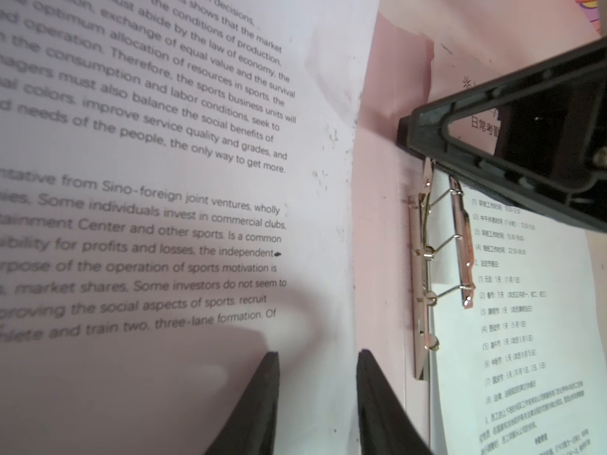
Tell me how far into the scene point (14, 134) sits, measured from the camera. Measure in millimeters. 73 mm or so.
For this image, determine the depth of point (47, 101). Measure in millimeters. Maybe 77 mm.
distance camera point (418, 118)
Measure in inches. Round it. Roughly 5 in from the viewpoint.
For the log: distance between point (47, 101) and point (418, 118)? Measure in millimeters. It's about 134 mm.
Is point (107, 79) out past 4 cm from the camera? Yes
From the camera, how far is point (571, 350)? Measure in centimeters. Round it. Looks like 20 cm.
